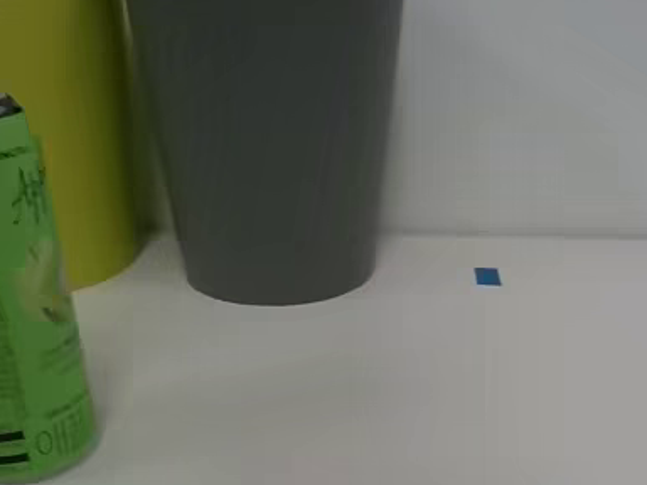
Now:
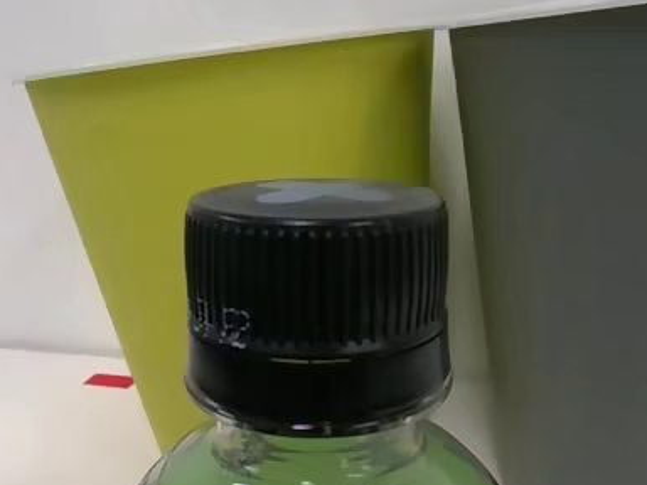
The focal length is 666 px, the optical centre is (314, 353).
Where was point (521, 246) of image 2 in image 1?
[160, 92]
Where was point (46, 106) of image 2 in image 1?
out of view
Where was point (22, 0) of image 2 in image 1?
out of view
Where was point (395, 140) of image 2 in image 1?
[90, 31]
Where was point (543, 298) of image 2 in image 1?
[174, 123]
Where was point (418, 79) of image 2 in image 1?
out of view
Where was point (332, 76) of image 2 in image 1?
out of view
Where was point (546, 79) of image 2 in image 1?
out of view
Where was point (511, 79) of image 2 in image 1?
out of view
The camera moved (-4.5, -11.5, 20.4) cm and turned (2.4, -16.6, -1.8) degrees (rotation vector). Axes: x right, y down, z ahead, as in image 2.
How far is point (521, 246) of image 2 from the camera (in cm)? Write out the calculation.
Match in image 1: (160, 92)
Lens distortion: small
Corrected for the turn = (160, 92) rotated by (-2.4, 16.6, 1.8) degrees = (364, 128)
Shift in x = 364 - 521 = -157 px
Pixels from centre = 364 - 314 = 50 px
Depth = (focal length × move right - pixels from centre × move ahead) / shift = (666 × (-4.5) - 50 × 20.4) / (-157) = (-2997 - 1020) / (-157) = -4017 / (-157) = 25.6 cm
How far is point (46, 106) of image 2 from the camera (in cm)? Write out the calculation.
Match in image 1: out of view, so can't triangulate
Estimated depth ≈ 27.0 cm
